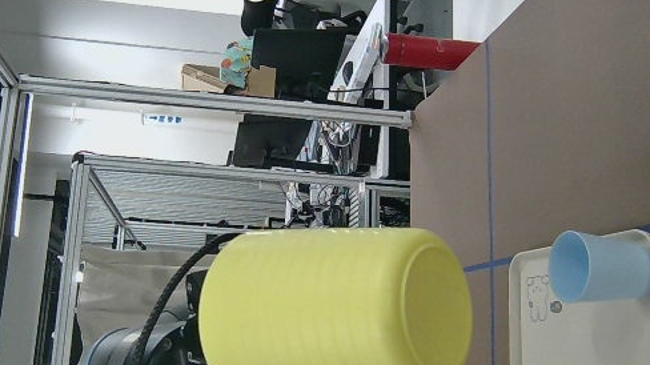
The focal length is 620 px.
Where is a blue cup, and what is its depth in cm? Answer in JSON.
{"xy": [593, 268], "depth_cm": 62.8}
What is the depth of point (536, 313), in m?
0.865
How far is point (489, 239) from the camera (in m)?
1.025
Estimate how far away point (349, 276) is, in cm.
26.0
